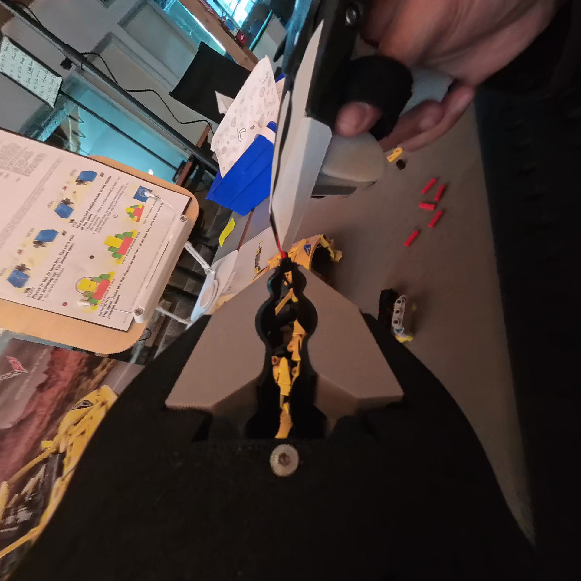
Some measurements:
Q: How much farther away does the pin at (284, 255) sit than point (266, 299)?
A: 4.0 cm, approximately.
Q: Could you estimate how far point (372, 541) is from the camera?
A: Around 4.0 cm.
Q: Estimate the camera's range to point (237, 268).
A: The depth is 52.3 cm.
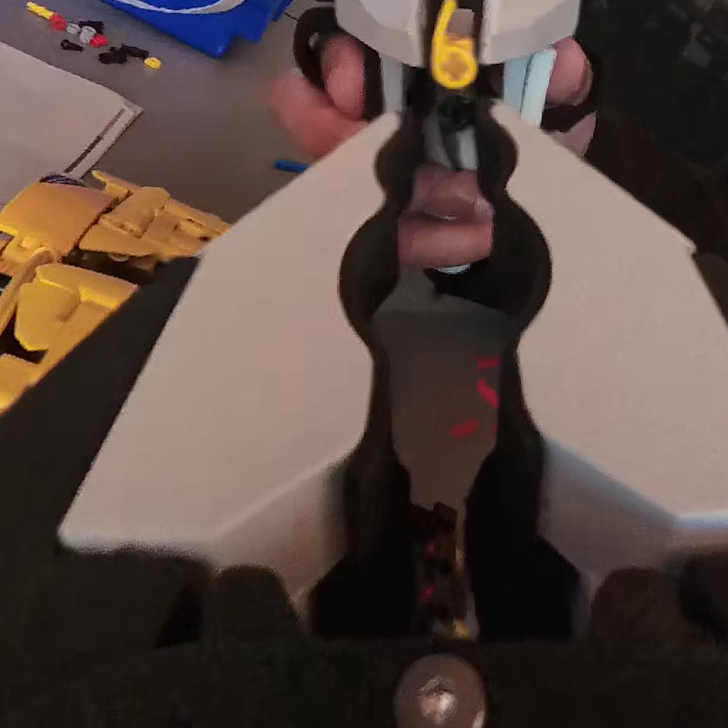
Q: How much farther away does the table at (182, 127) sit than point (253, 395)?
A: 34.4 cm, approximately.
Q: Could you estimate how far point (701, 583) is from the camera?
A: Around 6.5 cm.
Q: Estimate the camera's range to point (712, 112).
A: The depth is 116.8 cm.
